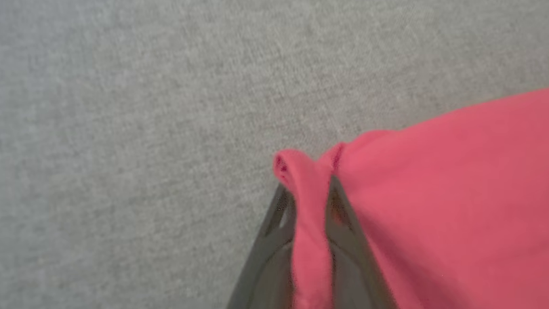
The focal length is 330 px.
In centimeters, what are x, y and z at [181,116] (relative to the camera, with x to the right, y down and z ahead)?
(-2.9, -1.2, 10.9)

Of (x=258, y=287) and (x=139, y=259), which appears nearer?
(x=258, y=287)

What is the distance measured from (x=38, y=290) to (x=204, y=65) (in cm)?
8.0

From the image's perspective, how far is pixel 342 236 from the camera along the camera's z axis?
0.249 feet

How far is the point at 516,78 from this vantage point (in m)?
0.12

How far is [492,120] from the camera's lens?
0.358ft

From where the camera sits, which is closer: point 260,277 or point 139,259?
point 260,277

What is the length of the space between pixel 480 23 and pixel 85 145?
155 millimetres

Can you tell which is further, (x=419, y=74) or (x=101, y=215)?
(x=419, y=74)

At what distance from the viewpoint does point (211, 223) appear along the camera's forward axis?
0.10 meters

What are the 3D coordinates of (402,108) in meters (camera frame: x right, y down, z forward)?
(0.046, -0.016, 0.114)

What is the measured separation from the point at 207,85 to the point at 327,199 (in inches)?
2.25

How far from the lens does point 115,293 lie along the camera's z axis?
0.09 meters

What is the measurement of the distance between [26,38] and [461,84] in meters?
0.16

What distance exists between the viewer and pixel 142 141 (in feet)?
0.35

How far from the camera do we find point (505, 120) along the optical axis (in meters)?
0.11

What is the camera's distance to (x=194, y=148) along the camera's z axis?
0.11 meters
